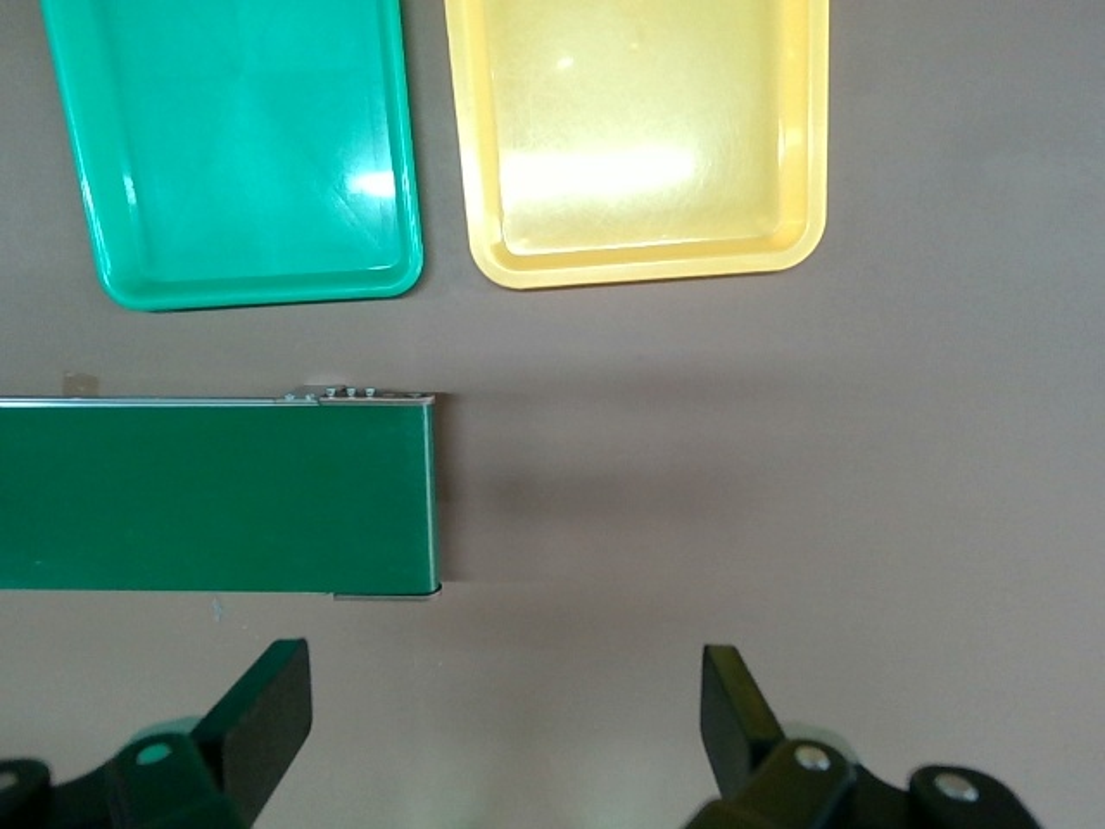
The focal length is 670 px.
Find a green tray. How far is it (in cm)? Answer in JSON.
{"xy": [239, 128], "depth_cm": 50.8}
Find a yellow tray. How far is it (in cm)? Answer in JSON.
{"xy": [643, 137], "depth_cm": 50.5}
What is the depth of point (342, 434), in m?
0.489
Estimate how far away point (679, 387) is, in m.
0.546
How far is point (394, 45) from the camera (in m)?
0.481
